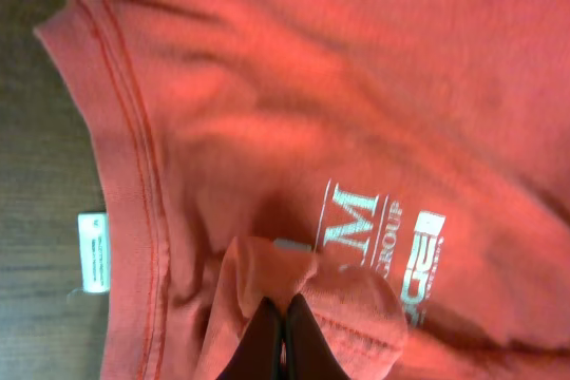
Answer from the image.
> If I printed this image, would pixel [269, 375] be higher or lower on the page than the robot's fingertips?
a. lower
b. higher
a
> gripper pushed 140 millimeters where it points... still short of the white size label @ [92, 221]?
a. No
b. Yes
a
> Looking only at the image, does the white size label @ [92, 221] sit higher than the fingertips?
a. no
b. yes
b
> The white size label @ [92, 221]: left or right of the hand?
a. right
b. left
b
